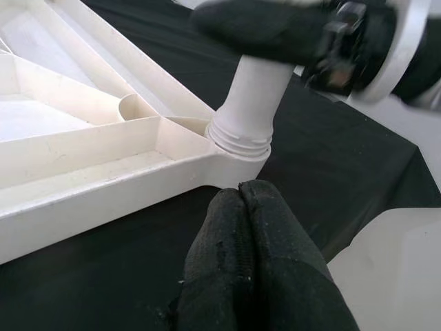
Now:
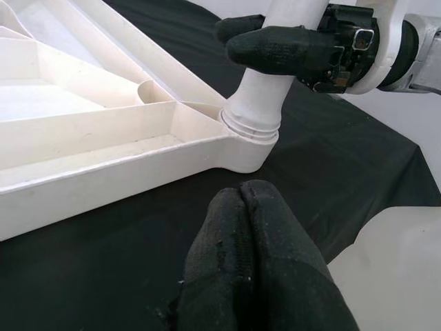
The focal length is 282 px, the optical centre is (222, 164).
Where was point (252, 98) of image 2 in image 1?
[241, 110]
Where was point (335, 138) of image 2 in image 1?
[332, 142]
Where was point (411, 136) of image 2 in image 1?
[409, 136]
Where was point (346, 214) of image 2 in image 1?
[345, 223]
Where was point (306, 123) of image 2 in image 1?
[302, 128]
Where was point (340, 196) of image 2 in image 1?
[337, 204]
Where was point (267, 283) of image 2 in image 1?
on the gripper
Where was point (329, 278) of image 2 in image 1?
on the gripper
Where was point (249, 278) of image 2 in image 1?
on the gripper
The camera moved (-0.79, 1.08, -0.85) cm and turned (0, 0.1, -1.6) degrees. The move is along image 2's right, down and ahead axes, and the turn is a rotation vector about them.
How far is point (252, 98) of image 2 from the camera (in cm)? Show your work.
In image 1: (241, 110)
Lens distortion: small
With the camera's turn undone = (241, 110) rotated by (0, -0.1, 1.6) degrees = (242, 111)
Disparity in y = 111 - 98 = 13 px
Pixels from centre = 111 - 164 = -53 px
Depth = (focal length · move down - pixels from centre · move ahead) / disparity = (282 · 1.08 - (-53) · (-0.85)) / 13 = (304.56 - 45.05) / 13 = 259.51 / 13 = 20.0 cm
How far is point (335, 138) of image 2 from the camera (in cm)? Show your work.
In image 1: (332, 142)
Lens distortion: small
With the camera's turn undone = (332, 142) rotated by (0, -0.1, 1.6) degrees = (332, 145)
Disparity in y = 145 - 138 = 7 px, too small to triangulate
Depth ≈ 40.6 cm
